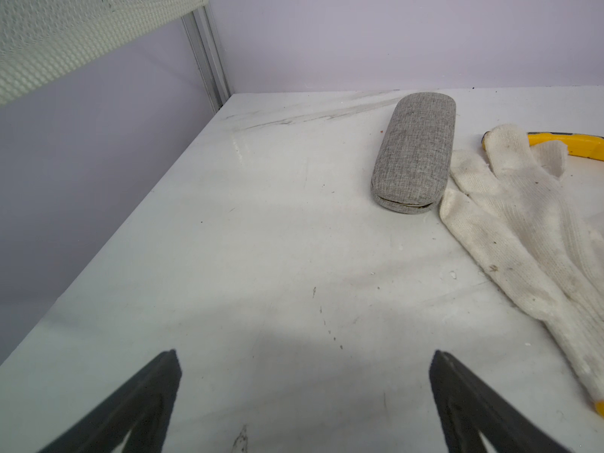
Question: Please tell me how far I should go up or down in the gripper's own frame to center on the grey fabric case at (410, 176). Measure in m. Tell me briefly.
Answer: Move the gripper 0.029 m up.

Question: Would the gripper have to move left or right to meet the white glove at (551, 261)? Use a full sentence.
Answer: To reach the white glove at (551, 261), the hand has to go right.

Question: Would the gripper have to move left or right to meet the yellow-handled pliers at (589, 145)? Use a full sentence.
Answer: To reach the yellow-handled pliers at (589, 145), the hand has to go right.

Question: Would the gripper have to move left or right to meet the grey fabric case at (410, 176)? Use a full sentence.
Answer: To reach the grey fabric case at (410, 176), the hand has to go right.

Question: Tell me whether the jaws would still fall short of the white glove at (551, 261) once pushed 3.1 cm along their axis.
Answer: Yep.

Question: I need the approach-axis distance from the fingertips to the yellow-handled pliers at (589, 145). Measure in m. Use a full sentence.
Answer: The remaining forward travel before the fingers are even with the yellow-handled pliers at (589, 145) is 0.165 m.

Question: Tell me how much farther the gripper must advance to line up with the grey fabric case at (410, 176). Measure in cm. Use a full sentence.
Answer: The gripper's remaining advance to be level with the grey fabric case at (410, 176) is 13.1 cm.

